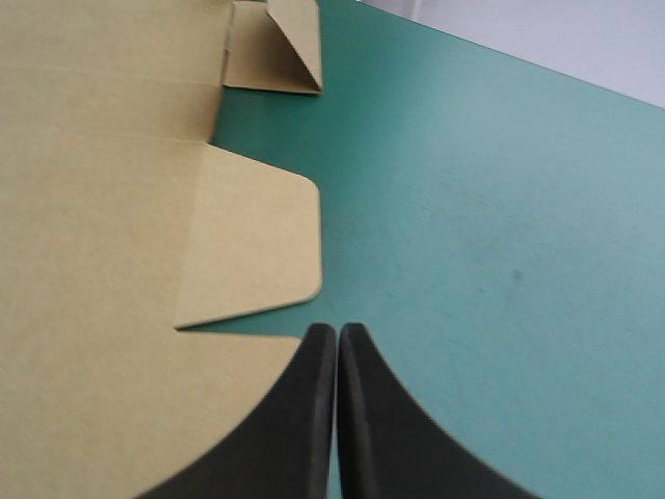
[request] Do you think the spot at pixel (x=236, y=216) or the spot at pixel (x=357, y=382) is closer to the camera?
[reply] spot at pixel (x=357, y=382)
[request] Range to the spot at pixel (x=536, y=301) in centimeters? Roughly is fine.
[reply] 39
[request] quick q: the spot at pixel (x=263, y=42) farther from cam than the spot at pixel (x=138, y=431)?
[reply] yes
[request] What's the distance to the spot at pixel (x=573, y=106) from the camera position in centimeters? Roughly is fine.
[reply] 58
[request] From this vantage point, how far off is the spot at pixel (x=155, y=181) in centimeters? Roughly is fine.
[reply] 42
